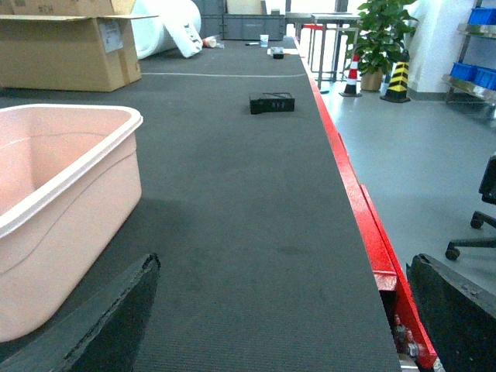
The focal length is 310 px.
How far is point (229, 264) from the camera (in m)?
0.396
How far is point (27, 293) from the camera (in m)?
0.280
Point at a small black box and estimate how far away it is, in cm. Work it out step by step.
Position in the image: (271, 103)
Opposite edges: (249, 104), (294, 100)
Size in pixels = sqrt((294 - 249)**2 + (104 - 100)**2) = 45 px
Physical size ~ 13.9 cm
Distance = focal length * physical size / size in pixels = 310 * 13.9 / 45 = 95.8 cm
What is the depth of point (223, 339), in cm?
30.9
